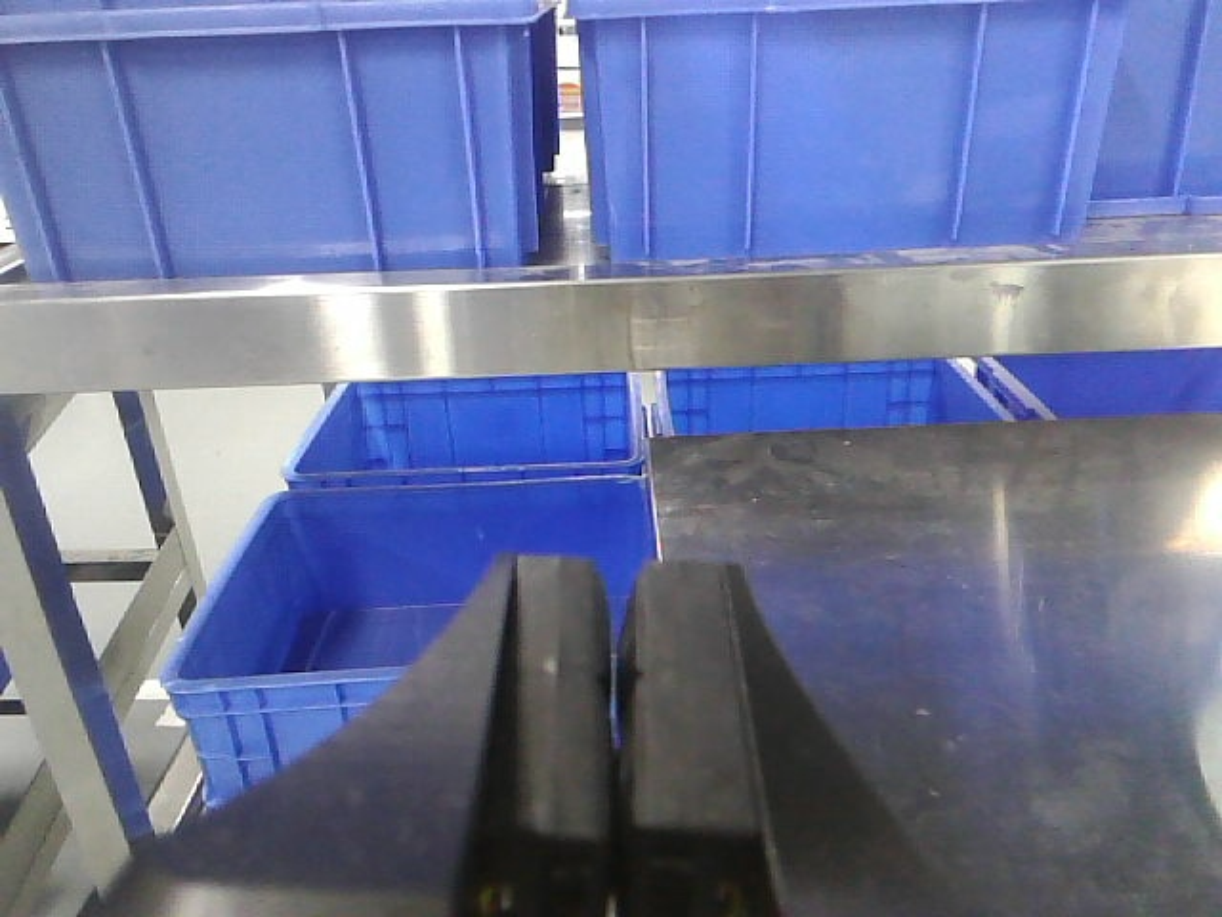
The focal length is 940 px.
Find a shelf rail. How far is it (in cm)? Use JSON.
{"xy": [573, 327], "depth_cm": 57.4}
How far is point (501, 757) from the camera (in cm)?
8.1
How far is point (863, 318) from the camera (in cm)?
56.9
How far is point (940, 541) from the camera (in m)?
0.480
